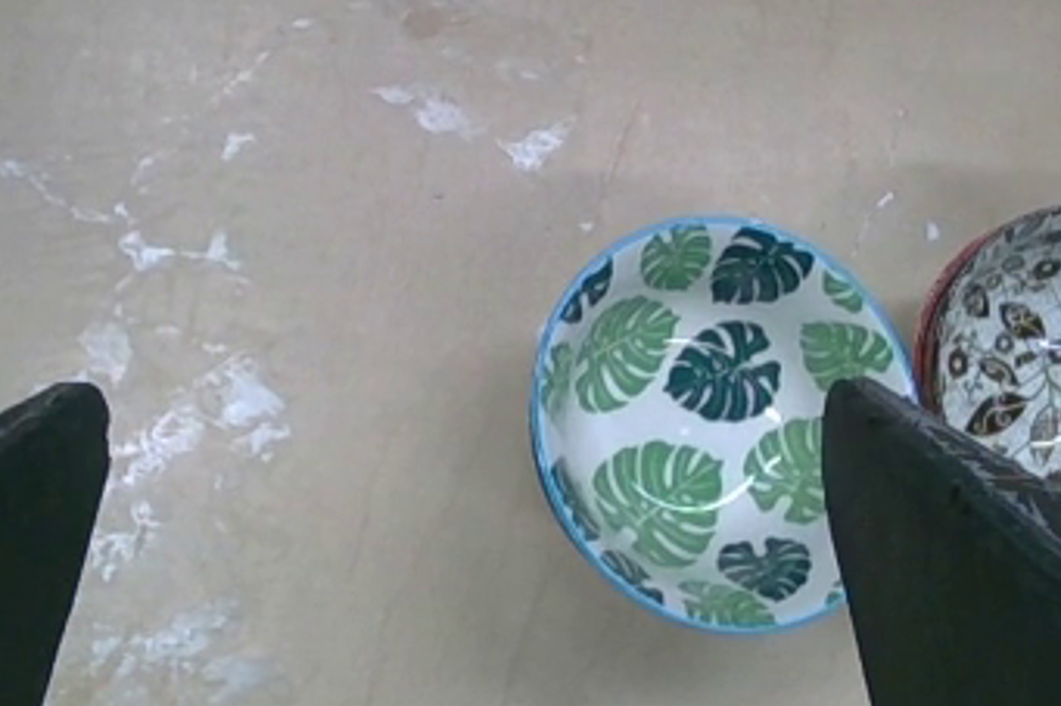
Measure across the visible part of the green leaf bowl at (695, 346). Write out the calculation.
Actual size ≈ 12.0 cm
Opposite edges: (644, 603), (774, 230)
Apparent size = √((774 − 644)² + (603 − 230)²) = 395 px
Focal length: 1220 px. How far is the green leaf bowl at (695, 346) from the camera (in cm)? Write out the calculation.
Depth = focal length × actual size ÷ apparent size = 1220 × 12.0 ÷ 395 = 37.1 cm
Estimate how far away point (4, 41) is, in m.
0.425
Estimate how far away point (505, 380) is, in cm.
42.5
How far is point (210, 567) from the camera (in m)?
0.395
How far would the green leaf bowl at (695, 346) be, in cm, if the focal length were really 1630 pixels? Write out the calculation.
Depth = focal length × actual size ÷ apparent size = 1630 × 12.0 ÷ 395 = 49.5 cm
